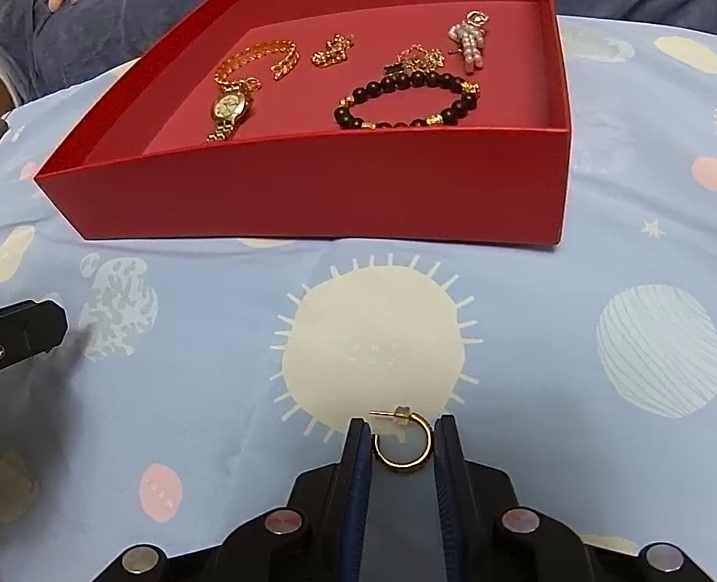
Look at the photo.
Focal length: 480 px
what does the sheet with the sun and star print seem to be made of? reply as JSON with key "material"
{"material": "fabric"}
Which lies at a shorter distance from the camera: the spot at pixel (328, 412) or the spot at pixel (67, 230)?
The spot at pixel (328, 412)
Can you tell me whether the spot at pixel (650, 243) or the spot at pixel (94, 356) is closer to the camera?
The spot at pixel (650, 243)
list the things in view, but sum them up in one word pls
Jewelry
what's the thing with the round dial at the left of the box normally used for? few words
telling the time
